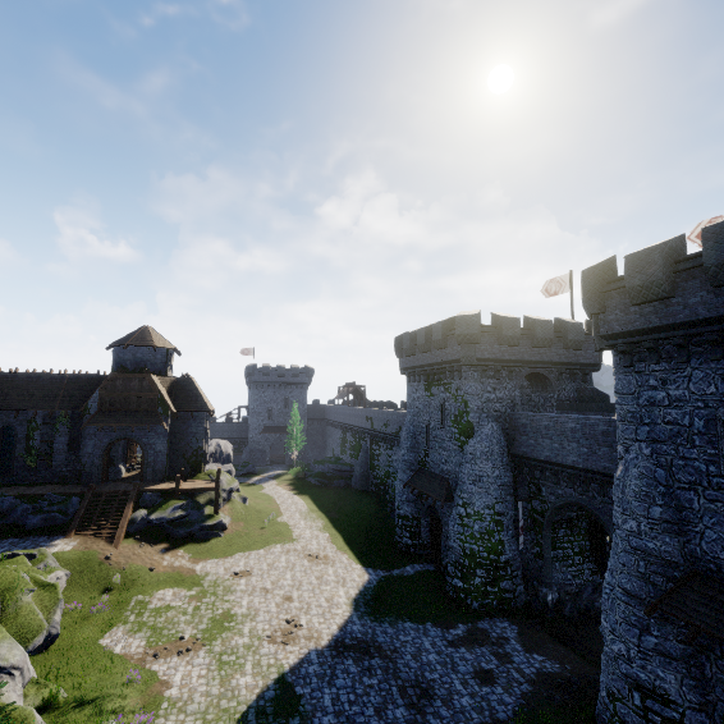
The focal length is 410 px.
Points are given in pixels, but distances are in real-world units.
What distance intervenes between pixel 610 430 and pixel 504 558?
985 cm

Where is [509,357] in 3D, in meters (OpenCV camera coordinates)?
(9.47, -0.29, 26.52)

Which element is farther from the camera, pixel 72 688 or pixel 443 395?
pixel 443 395

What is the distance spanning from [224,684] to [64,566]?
545 inches

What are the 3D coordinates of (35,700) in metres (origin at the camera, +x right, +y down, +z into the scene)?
(-11.42, 11.82, 14.35)

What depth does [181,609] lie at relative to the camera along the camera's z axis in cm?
2189

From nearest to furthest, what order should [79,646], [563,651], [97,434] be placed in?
[79,646], [563,651], [97,434]

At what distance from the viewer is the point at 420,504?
105ft

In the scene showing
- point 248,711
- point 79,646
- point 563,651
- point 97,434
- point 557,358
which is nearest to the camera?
point 248,711

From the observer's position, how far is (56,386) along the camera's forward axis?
3556 cm

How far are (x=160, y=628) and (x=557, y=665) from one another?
61.1 ft

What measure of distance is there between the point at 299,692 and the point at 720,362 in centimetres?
1881

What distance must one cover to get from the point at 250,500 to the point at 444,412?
78.9ft

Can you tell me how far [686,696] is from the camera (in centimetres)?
1328

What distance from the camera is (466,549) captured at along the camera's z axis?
80.9 ft

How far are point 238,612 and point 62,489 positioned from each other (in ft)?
62.5

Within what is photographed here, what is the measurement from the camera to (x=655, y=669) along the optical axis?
13.8 metres

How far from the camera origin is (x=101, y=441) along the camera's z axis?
33074mm

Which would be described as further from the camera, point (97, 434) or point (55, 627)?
point (97, 434)

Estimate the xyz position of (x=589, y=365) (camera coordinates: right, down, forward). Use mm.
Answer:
(15559, 218, 28499)

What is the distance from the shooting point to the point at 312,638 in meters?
19.7

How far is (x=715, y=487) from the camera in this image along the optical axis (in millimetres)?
12995
